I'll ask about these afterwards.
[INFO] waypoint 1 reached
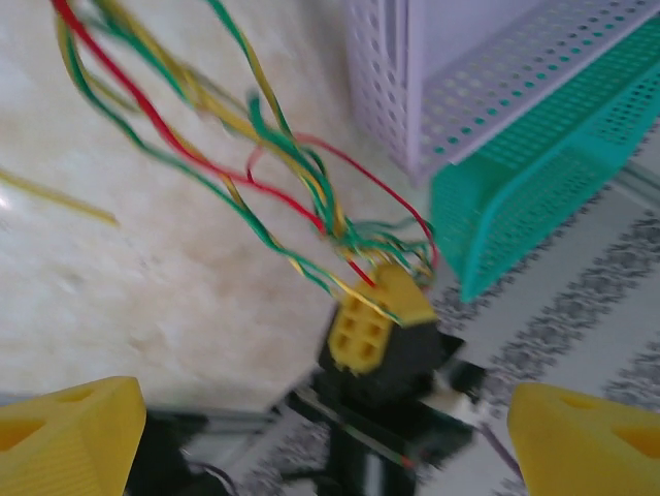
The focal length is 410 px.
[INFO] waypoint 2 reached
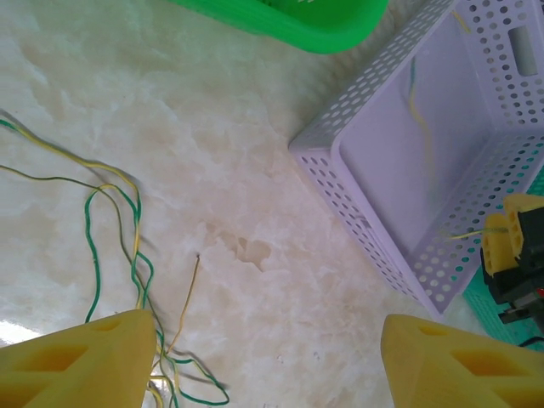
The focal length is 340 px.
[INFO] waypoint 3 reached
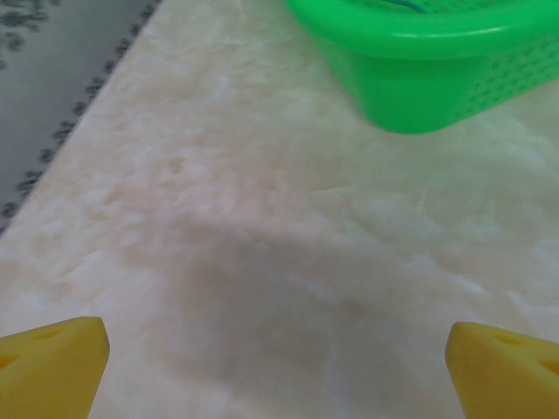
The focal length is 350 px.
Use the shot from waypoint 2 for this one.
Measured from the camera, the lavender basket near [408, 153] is 41.7cm away.
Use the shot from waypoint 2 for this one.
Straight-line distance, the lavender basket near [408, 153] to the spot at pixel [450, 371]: 39.4cm.
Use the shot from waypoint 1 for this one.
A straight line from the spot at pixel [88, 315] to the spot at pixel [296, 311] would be 24.9cm long.
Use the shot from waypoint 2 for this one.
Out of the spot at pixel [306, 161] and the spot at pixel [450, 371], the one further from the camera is the spot at pixel [306, 161].
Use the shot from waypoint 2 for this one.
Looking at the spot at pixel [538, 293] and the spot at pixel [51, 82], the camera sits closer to the spot at pixel [51, 82].
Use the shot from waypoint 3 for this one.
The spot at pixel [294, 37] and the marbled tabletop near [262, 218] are 15.8cm apart.
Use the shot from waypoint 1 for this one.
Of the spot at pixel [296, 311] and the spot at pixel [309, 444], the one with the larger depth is the spot at pixel [309, 444].
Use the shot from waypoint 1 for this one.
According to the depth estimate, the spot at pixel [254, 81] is 25.2cm from the camera.
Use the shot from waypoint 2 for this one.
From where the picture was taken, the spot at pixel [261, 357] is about 35.0cm away.
